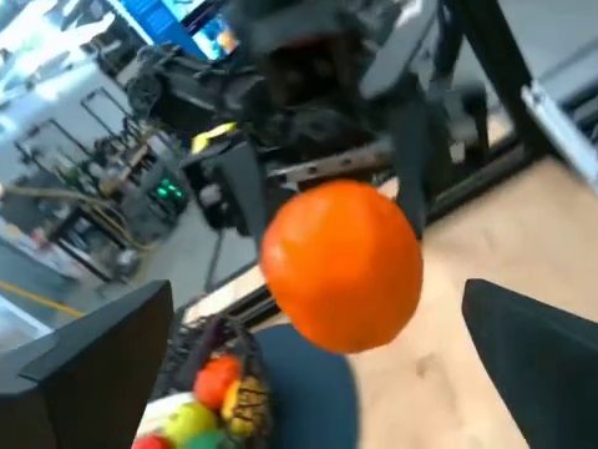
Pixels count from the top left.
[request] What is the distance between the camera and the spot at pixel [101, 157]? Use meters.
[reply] Around 4.966 m
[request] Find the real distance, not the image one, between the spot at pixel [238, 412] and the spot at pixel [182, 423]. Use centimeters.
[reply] Around 12.2 cm
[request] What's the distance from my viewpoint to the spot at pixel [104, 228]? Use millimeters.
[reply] Around 4615 mm
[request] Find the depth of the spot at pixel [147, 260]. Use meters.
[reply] Around 4.646 m
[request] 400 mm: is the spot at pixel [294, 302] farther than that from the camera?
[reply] No
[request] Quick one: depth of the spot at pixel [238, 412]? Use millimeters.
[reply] Around 441 mm
